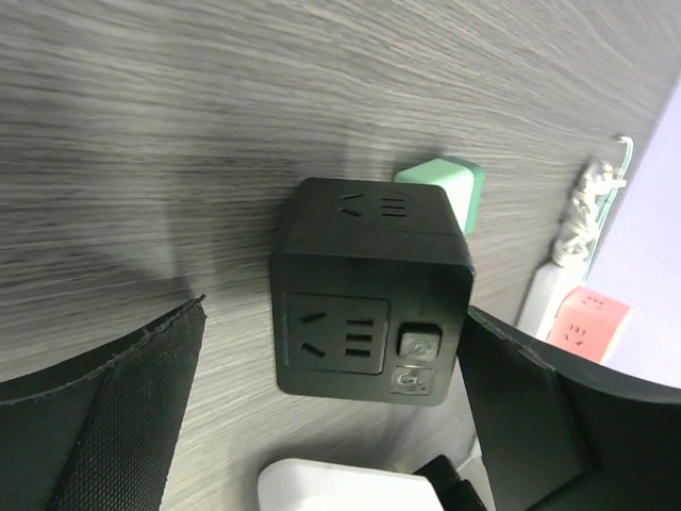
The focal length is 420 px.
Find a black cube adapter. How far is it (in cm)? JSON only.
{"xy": [372, 276], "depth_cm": 11.3}
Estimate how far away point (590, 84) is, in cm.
34.2
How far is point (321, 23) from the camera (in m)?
0.14
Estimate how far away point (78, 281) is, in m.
0.12
